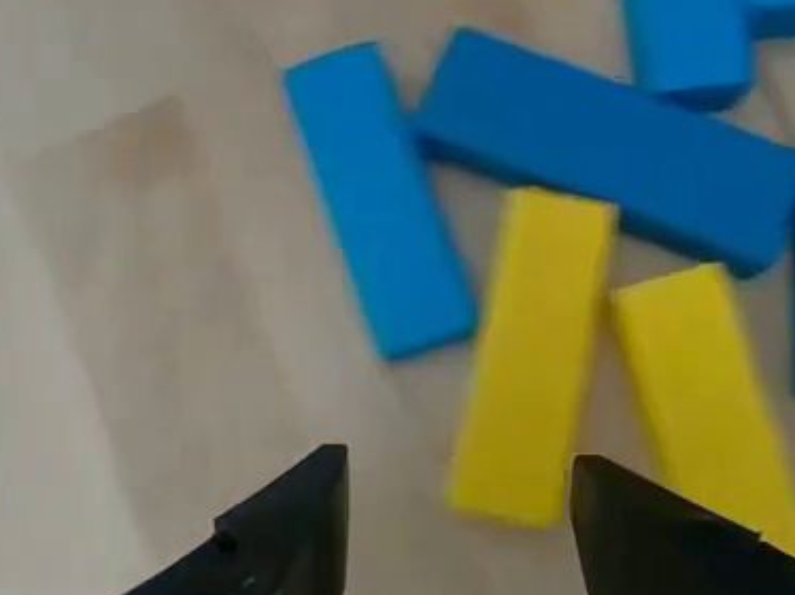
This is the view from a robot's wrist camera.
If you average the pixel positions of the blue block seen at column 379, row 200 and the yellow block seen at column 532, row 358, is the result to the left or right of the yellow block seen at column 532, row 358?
left
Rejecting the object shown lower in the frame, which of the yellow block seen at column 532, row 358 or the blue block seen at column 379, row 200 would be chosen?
the blue block
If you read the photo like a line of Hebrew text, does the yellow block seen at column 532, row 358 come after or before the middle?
before
